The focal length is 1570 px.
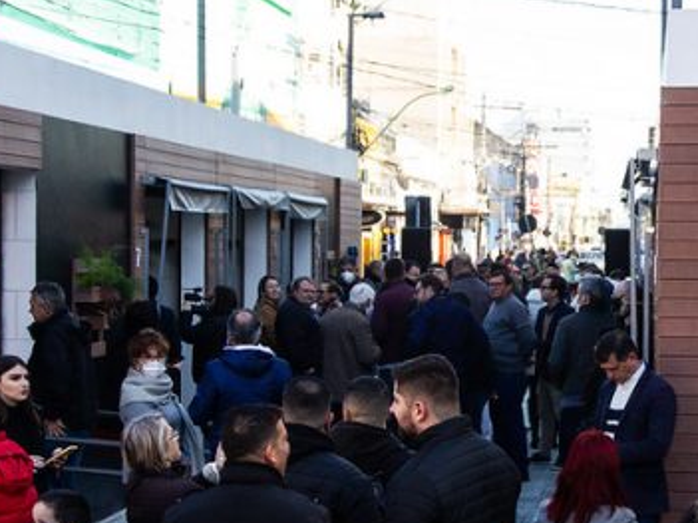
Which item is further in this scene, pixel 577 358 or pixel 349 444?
pixel 577 358

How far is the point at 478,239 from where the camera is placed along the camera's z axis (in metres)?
67.6

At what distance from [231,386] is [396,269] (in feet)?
16.7

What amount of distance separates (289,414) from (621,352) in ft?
9.00

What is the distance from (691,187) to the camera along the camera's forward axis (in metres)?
8.10

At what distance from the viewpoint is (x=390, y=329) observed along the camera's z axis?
14.4 metres

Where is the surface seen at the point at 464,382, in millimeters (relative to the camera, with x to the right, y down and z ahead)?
(900, 948, 12223)

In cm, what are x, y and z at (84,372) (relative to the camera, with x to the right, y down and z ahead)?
(-172, 73, 1040)

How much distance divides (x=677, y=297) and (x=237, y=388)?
115 inches

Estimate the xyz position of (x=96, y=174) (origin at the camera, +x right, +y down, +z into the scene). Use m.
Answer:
(-2.40, -0.83, 15.20)

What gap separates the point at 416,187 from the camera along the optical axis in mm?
57940

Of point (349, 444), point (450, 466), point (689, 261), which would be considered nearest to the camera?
point (450, 466)

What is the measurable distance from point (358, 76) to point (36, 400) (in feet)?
216

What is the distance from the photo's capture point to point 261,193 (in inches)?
810

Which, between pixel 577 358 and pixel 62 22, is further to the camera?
pixel 62 22

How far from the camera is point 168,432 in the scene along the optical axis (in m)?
6.55

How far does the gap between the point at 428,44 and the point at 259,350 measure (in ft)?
225

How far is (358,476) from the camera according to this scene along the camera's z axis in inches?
225

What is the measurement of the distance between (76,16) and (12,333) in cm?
1941

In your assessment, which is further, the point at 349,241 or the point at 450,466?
the point at 349,241

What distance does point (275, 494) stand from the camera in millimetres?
5036

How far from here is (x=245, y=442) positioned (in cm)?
510

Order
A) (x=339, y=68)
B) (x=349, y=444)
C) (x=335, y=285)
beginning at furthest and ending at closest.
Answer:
(x=339, y=68) → (x=335, y=285) → (x=349, y=444)
